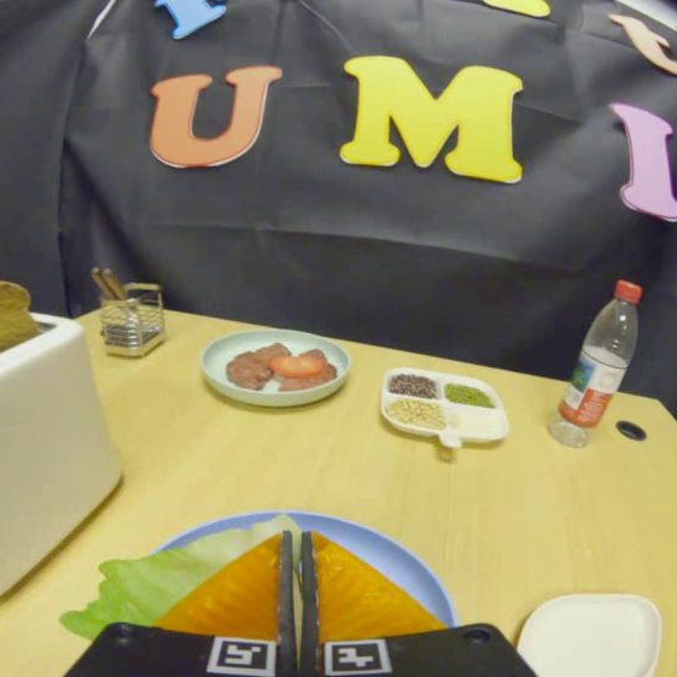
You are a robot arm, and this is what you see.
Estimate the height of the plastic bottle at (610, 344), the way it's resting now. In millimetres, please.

Approximately 225mm

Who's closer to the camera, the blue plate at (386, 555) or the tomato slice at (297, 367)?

The blue plate

